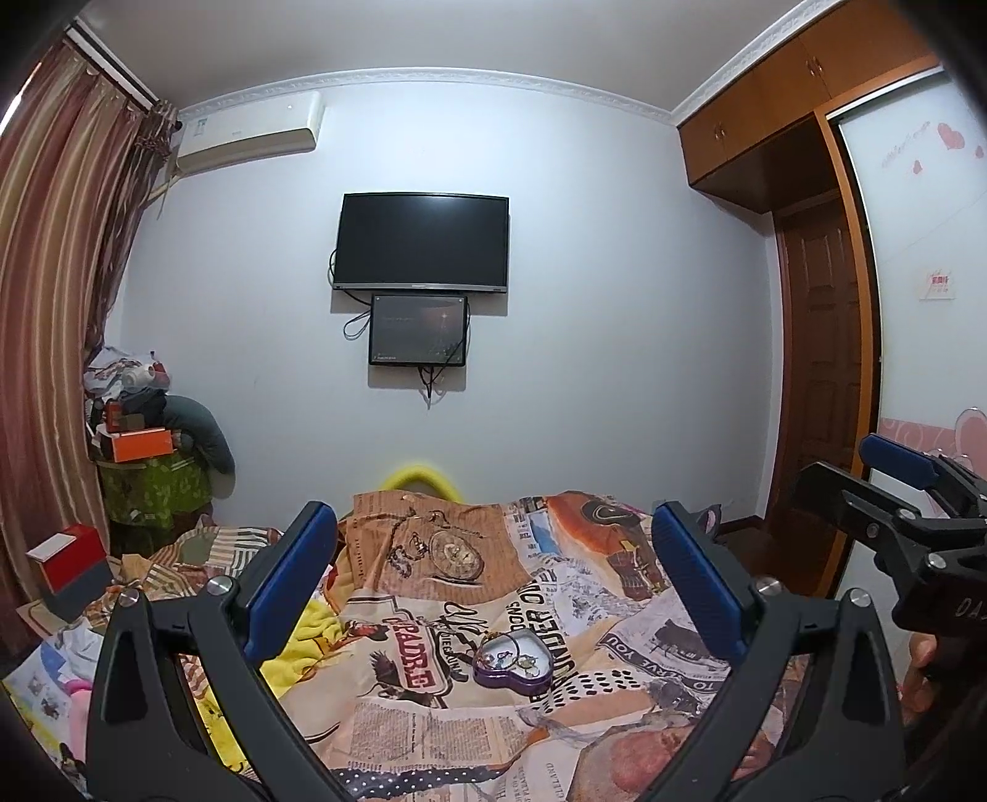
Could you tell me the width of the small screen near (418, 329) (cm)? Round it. 39 centimeters.
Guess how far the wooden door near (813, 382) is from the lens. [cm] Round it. 154 centimeters.
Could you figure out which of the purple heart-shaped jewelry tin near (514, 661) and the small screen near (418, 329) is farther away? The small screen.
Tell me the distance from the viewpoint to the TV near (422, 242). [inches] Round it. 57 inches.
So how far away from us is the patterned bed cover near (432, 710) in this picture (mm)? 320 millimeters.
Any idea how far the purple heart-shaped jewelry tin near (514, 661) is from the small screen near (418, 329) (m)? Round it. 1.29 meters.
